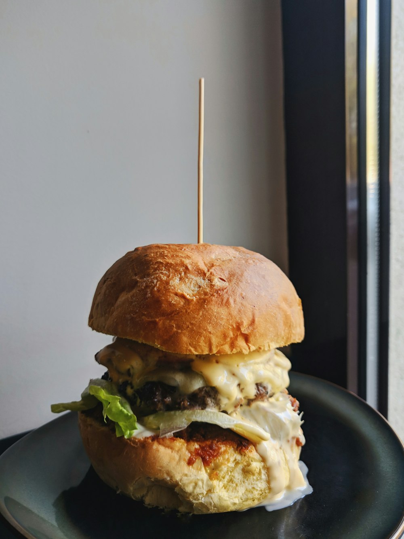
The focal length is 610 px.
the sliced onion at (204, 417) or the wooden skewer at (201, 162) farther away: the wooden skewer
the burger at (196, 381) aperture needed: 114 mm
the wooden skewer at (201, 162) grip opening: 3 mm
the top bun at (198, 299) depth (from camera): 286 mm
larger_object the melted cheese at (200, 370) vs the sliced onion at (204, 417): the melted cheese
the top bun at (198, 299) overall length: 98 mm
